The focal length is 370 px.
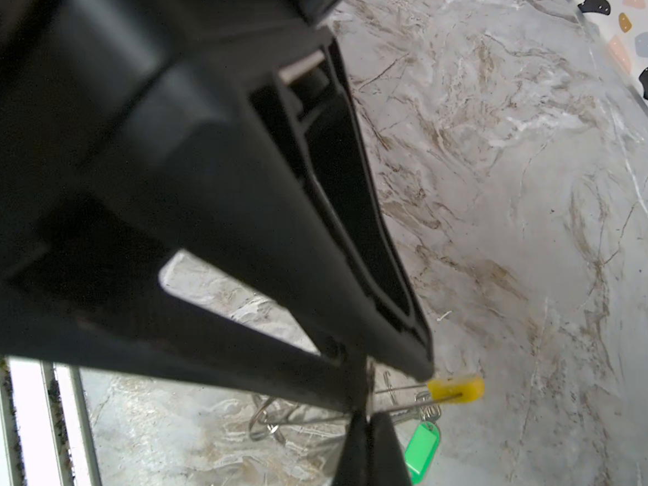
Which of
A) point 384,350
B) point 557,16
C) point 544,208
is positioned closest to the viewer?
point 384,350

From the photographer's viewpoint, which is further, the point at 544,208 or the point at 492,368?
the point at 544,208

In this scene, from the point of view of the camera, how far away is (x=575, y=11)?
1.653 feet

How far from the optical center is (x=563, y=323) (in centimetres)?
36.5

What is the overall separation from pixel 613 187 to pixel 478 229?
0.646 feet

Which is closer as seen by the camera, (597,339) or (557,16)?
(597,339)

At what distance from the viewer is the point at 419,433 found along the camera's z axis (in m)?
0.329

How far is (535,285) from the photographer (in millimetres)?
376

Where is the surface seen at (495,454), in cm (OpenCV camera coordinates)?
(15.6, 17.8, 32.9)

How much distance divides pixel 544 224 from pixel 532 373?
155mm

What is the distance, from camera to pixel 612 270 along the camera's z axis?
1.263 feet

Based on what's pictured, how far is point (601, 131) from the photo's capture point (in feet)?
1.442

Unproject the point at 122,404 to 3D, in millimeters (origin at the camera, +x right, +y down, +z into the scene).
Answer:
(-159, 121, 331)

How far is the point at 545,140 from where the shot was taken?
42.9cm

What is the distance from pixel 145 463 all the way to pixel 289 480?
112 mm

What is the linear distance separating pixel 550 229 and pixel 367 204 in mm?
390

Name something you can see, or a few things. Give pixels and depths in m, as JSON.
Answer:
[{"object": "green tag", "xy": [421, 452], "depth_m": 0.324}]

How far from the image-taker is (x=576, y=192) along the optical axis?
0.411 meters
